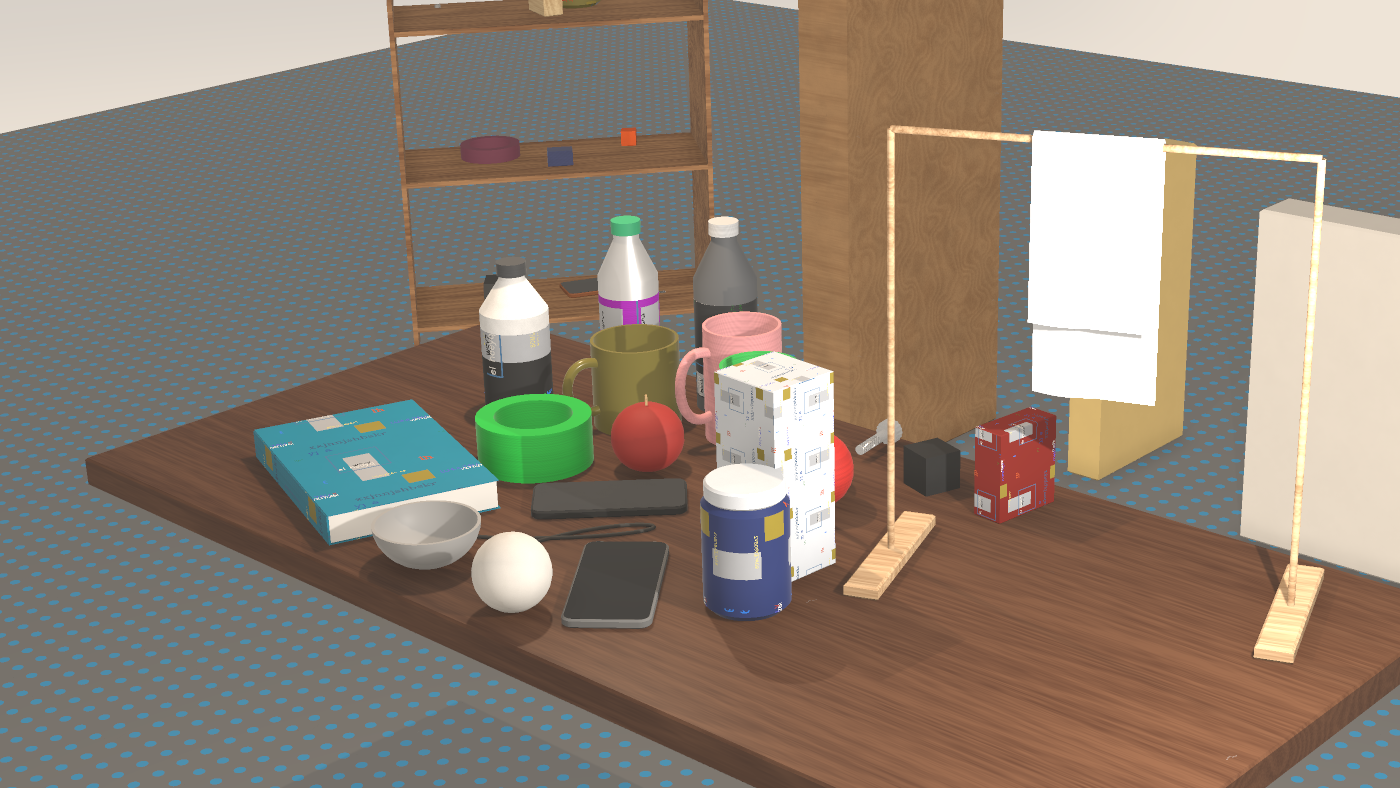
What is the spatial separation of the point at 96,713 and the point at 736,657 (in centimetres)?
167.3

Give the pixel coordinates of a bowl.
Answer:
[426, 533]

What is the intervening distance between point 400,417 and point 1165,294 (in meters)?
1.991

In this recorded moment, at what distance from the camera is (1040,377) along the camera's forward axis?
180.8 cm

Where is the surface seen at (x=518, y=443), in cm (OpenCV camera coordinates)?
(-17.0, 4.6, 208.1)

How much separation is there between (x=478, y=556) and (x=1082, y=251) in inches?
21.45

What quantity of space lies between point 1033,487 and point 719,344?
1.107 ft

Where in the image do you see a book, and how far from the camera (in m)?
[370, 467], 2.069 m

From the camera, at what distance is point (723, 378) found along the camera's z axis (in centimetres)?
184.7

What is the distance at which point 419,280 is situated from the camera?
4.999 m

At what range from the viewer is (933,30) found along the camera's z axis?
369.9 cm

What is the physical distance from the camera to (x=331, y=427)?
2.167 meters

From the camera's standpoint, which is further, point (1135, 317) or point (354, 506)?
point (354, 506)

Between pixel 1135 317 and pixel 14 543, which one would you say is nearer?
pixel 1135 317

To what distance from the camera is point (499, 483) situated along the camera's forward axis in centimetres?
209.6

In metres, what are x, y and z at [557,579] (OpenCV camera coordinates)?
(-0.122, 0.158, 1.896)

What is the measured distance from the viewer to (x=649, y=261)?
224.7 cm

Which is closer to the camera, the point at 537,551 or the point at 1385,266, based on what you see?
the point at 537,551

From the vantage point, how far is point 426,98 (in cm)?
668.7
